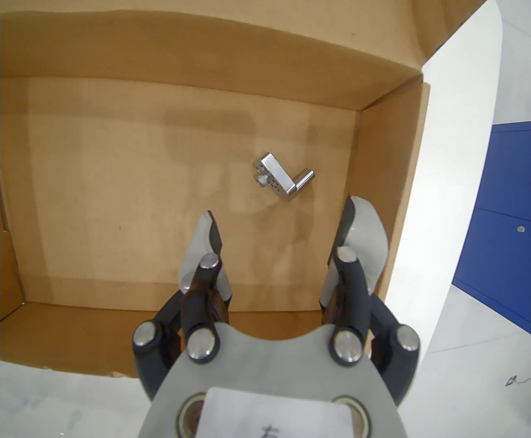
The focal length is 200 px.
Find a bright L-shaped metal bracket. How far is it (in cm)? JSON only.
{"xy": [283, 178], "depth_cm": 15.1}
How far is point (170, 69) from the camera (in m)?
0.13
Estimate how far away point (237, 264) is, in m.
0.19
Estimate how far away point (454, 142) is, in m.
0.20
